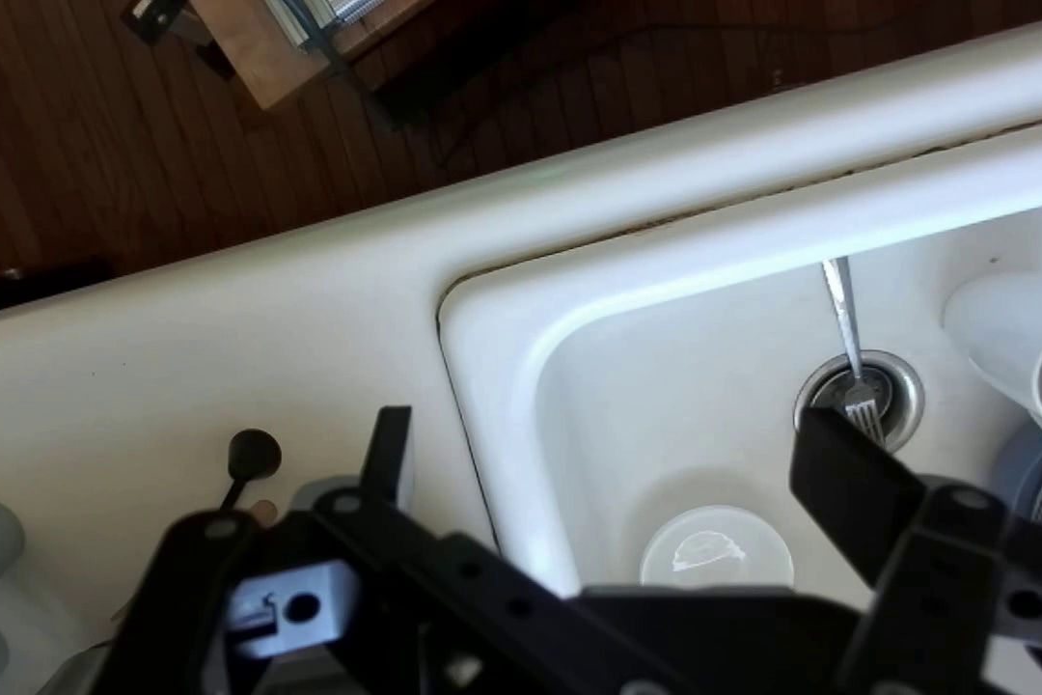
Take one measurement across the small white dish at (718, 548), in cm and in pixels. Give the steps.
Real span ≈ 12.8 cm
Edges: (647, 547), (786, 545)
Span in pixels = √((786 - 647)² + (547 - 545)²) = 139 px
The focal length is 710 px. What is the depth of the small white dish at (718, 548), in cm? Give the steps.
Distance from the camera = focal length × real span / span in pixels = 710 × 12.8 / 139 = 65.4 cm
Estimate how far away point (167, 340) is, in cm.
44.9
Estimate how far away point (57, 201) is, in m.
1.36
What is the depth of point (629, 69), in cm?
125.5
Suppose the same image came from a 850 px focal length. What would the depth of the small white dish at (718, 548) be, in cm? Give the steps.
Distance from the camera = focal length × real span / span in pixels = 850 × 12.8 / 139 = 78.3 cm
